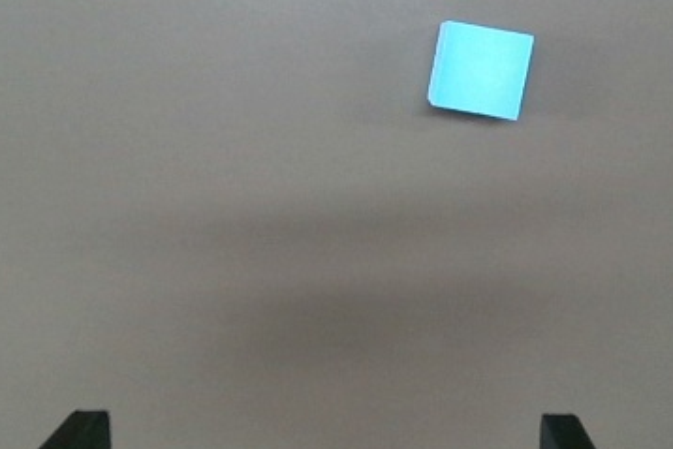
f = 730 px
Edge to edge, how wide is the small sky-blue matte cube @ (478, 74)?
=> 6.6 centimeters.
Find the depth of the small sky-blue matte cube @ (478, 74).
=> 53.4 centimeters.
